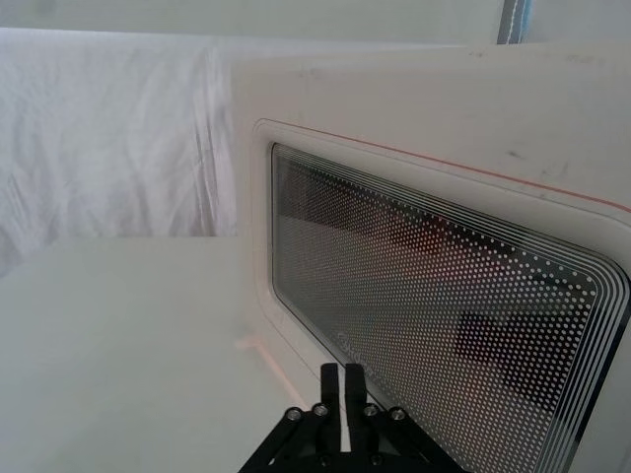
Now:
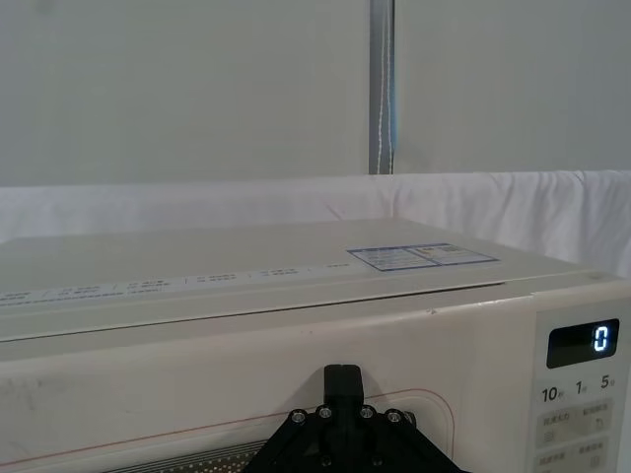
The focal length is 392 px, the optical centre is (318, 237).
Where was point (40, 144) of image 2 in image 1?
[229, 14]
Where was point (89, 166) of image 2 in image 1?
[263, 35]
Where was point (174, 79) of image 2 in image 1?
out of view
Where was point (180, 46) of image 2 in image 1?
out of view
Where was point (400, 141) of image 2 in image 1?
[531, 27]
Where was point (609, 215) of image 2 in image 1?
out of view
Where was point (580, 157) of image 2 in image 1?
out of view
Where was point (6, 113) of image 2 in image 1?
out of view
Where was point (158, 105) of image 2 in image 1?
out of view
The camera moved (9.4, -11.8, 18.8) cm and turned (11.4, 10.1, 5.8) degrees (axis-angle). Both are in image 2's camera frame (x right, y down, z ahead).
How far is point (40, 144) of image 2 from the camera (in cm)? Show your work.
Same point in image 1: (229, 14)
Lens distortion: small
With the camera's turn undone = (229, 14) rotated by (-11.4, -10.1, -5.8) degrees = (146, 111)
Shift in x = 146 - 40 = 106 px
Pixels from centre = 146 - 318 = -172 px
Depth = (focal length * move right - pixels from centre * move ahead) / shift = (392 * 9.4 - (-172) * 18.8) / 106 = (3684.8 - (-3233.6)) / 106 = 6918.4 / 106 = 65.3 cm
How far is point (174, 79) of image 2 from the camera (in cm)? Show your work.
Same point in image 1: out of view, so can't triangulate
Depth by eye ≈ 68.0 cm
